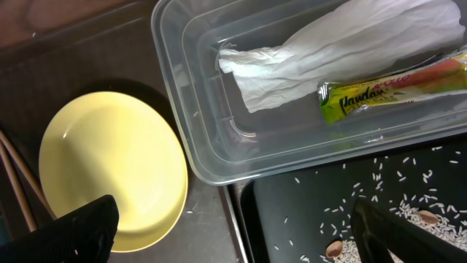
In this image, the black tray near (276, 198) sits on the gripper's right.
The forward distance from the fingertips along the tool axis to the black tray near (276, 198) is 5.3 inches.
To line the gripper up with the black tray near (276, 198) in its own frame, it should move 1.9 inches to the right and 4.2 inches down.
